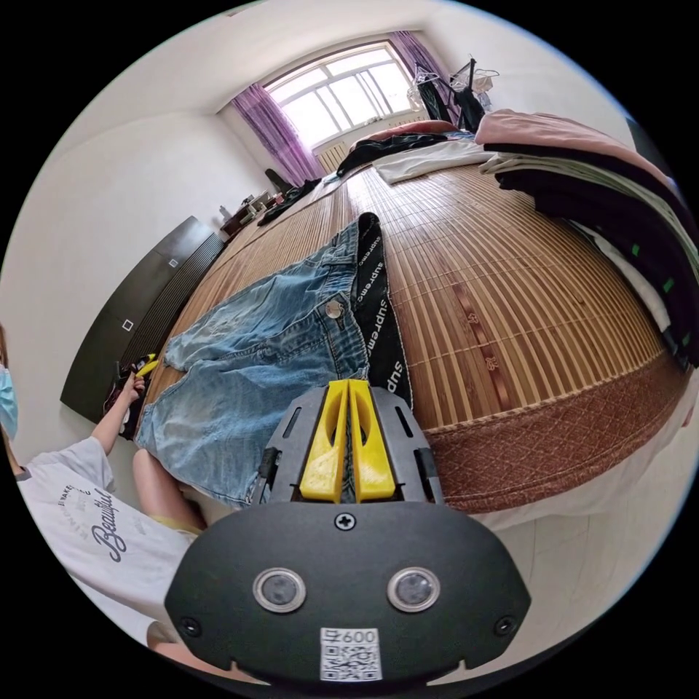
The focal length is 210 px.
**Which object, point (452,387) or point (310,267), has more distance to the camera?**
Point (310,267)

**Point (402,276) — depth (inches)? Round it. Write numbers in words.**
Eleven inches

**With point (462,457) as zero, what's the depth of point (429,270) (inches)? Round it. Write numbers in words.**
Four inches

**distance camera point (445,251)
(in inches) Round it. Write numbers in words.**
Eleven inches

